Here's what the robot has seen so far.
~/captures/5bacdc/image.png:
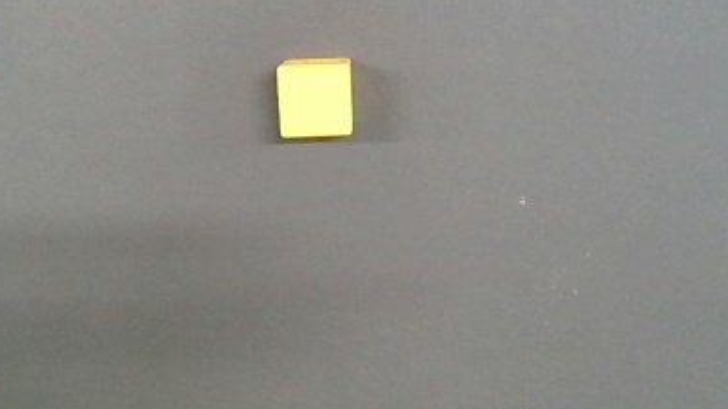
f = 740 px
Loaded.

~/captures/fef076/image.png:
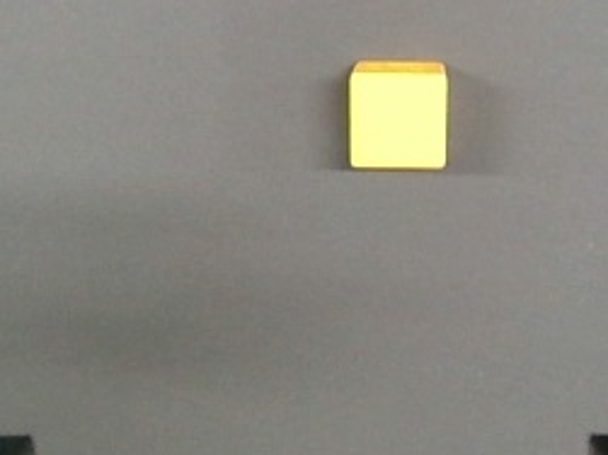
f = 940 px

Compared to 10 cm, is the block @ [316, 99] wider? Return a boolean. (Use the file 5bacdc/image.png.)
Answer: false
